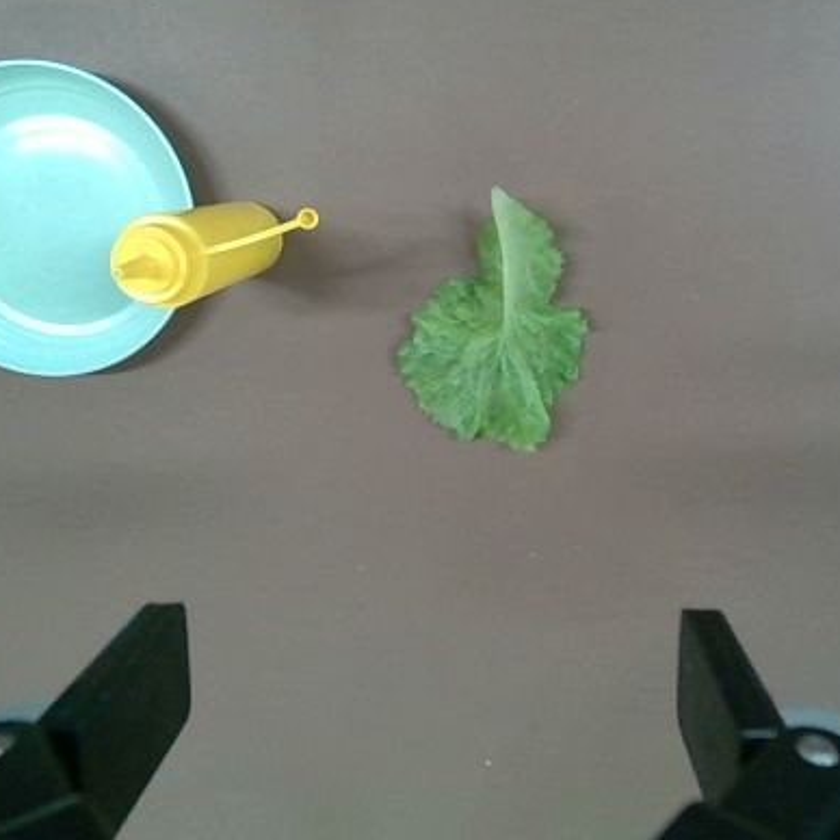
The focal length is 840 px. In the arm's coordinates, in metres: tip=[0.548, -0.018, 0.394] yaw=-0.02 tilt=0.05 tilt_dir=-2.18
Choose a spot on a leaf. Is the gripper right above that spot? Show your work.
Leaf: pixel (488, 358)
Spot straight below the gripper: (491, 321)
Error right in the picture ~ -0.002 m
Error up in the picture ~ -0.025 m
Picture right, in the arm's axes = (cos(yaw), sin(yaw)) = (cos(-0.02), sin(-0.02)) = (1.000, -0.020)
Picture up, in the arm's axes = (-sin(yaw), cos(yaw)) = (0.020, 1.000)
Move = error right * picture right + error up * picture up = -0.002 * (1.000, -0.020) + (-0.025) * (0.020, 1.000) = (-0.003, -0.025) m
Target = tip + move = (0.548, -0.018) + (-0.003, -0.025) = (0.545, -0.043) m
Distance to move = sqrt((-0.003)**2 + (-0.025)**2) = 0.025 m
Lined up (within 0.02 m)? 0.025 >= 0.02, so no
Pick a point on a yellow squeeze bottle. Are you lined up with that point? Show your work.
Yellow squeeze bottle: pixel (176, 256)
Spot straight below the gripper: (491, 321)
Error right in the picture ~ -0.147 m
Error up in the picture ~ 0.055 m
Picture right, in the arm's axes = (cos(yaw), sin(yaw)) = (cos(-0.02), sin(-0.02)) = (1.000, -0.020)
Picture up, in the arm's axes = (-sin(yaw), cos(yaw)) = (0.020, 1.000)
Move = error right * picture right + error up * picture up = -0.147 * (1.000, -0.020) + 0.055 * (0.020, 1.000) = (-0.146, 0.058) m
Target = tip + move = (0.548, -0.018) + (-0.146, 0.058) = (0.402, 0.040) m
Distance to move = sqrt((-0.146)**2 + 0.058**2) = 0.157 m
Lined up (within 0.02 m)? 0.157 >= 0.02, so no
